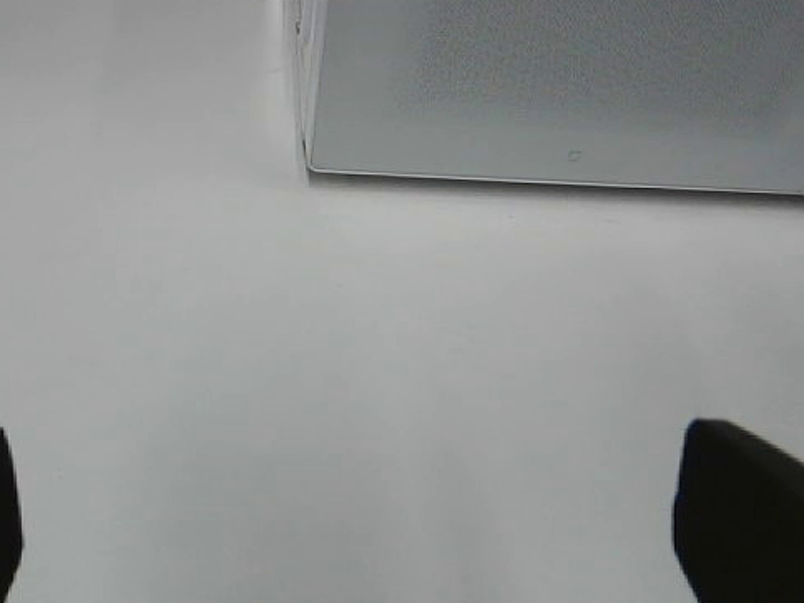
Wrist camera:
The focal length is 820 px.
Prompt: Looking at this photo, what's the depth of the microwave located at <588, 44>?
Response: 479 millimeters.

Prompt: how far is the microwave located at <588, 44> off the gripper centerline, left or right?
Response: Right 143 millimeters.

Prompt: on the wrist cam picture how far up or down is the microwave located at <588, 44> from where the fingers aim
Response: Up 26 millimeters.

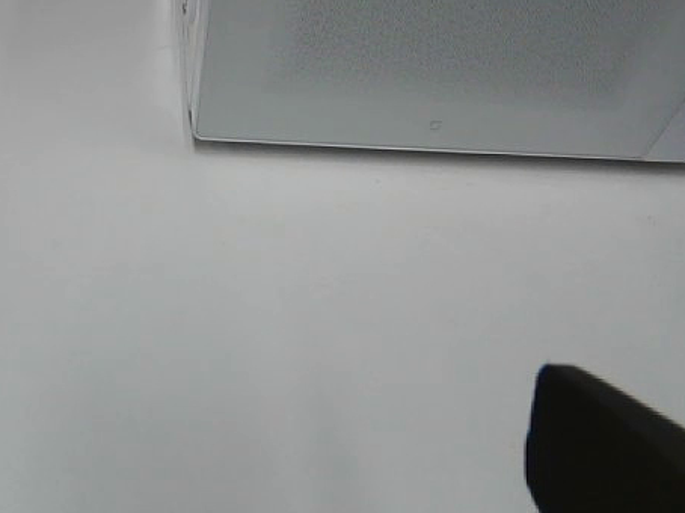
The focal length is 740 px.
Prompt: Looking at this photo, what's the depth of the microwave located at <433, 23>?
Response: 479 millimeters.

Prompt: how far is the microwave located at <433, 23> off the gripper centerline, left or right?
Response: Right 134 millimeters.

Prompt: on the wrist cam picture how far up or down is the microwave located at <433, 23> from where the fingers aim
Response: Up 26 millimeters.

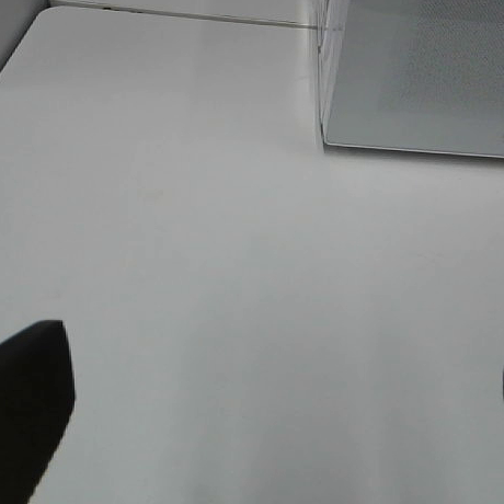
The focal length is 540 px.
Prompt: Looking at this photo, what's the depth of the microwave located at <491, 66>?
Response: 465 millimeters.

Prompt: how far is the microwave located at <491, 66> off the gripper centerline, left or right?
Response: Right 175 millimeters.

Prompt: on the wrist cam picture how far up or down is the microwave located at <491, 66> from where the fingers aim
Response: Up 28 millimeters.

